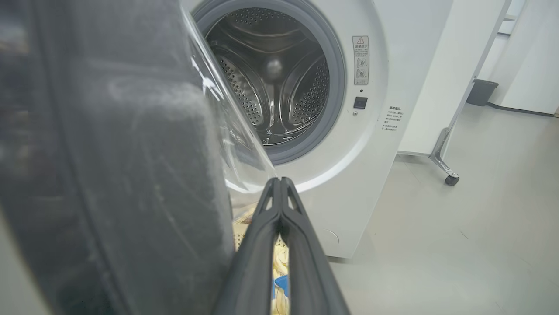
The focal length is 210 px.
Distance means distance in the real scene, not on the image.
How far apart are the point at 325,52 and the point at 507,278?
2.794 ft

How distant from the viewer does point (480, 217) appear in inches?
32.67

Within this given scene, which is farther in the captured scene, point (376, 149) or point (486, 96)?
point (486, 96)

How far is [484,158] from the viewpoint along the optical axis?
1298 mm

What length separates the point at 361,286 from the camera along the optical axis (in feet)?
1.846

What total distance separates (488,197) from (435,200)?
0.299m

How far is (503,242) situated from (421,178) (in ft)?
1.273

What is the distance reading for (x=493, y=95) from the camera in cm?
274.7

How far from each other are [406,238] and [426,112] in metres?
0.642

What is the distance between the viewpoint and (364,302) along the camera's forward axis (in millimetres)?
529

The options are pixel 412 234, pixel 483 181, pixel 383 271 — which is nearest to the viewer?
pixel 383 271

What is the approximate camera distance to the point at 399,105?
38.0 cm

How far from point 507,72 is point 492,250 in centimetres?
309.4

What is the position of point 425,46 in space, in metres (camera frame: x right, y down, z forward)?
(0.231, -0.166, 0.331)

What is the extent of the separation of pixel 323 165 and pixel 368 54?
22.9cm

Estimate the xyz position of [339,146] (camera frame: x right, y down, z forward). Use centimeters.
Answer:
(12.7, -1.0, 44.7)

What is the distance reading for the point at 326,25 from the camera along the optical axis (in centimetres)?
34.3

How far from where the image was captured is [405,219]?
791mm

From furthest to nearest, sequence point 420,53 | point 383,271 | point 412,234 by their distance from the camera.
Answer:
point 412,234 > point 383,271 > point 420,53

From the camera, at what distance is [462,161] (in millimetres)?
1236

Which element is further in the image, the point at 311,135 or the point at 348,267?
the point at 348,267

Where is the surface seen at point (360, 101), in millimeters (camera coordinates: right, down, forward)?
(153, -93, 400)

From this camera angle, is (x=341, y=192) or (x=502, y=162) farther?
(x=502, y=162)
